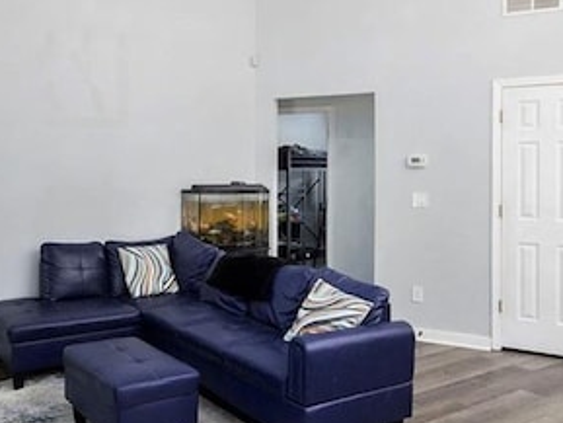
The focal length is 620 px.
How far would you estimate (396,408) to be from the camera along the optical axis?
339cm

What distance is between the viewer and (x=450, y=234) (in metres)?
5.33

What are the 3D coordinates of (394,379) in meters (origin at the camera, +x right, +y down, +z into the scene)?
(0.54, 0.84, 3.35)

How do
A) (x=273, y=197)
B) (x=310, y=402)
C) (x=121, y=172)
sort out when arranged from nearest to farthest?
1. (x=310, y=402)
2. (x=121, y=172)
3. (x=273, y=197)

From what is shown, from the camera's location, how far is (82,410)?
10.3 ft

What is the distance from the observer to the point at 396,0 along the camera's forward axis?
17.4ft

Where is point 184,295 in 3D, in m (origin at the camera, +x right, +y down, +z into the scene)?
(-0.77, 0.64, 4.77)

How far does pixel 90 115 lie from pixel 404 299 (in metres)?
3.03

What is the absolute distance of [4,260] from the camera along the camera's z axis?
4438 mm

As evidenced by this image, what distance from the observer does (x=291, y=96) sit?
18.8ft

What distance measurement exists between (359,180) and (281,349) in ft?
10.9

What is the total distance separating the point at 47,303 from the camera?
4309 millimetres

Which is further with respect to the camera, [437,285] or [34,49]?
[437,285]

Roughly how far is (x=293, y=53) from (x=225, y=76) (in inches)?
25.9

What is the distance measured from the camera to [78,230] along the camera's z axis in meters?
4.83

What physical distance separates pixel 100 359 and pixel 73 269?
152 cm

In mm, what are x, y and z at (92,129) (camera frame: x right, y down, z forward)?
(-1554, -671, 4861)

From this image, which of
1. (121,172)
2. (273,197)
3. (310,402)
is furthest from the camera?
(273,197)

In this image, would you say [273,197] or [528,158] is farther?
[273,197]

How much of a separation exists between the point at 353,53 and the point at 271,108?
2.96ft

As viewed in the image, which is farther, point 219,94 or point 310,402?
point 219,94

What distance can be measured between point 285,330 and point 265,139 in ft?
8.34

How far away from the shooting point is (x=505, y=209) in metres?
5.19
